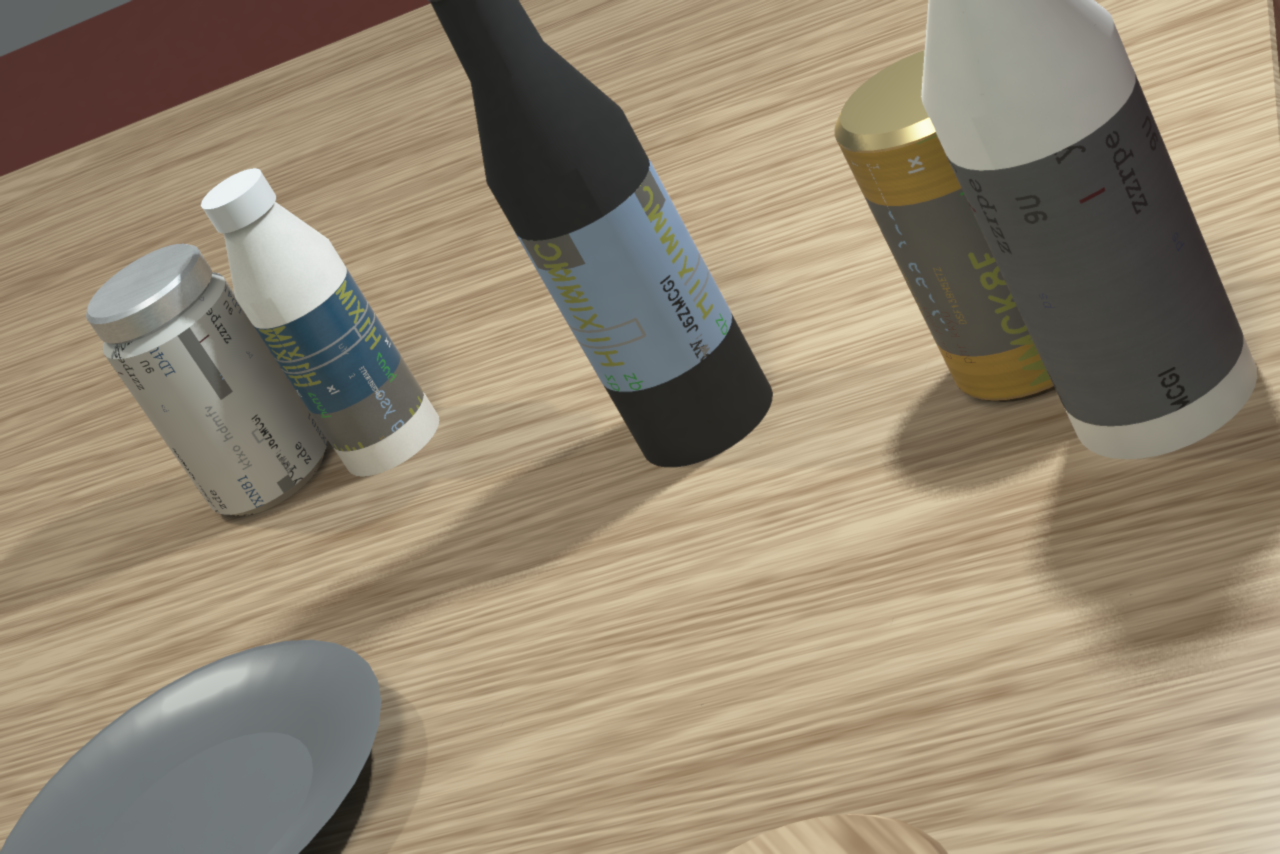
Work out which of the bottle at (320, 328) and the surface at (385, 313) is closer to the camera. Tell me briefly.
The bottle at (320, 328), I think.
From where the camera stands, is the surface at (57, 849) or the surface at (268, 413) closer? Tell me briefly.
It looks like the surface at (57, 849) is nearer.
Tell me how far it is between the bottle at (320, 328) and the jar at (207, 380). Tell me briefly.
0.062m
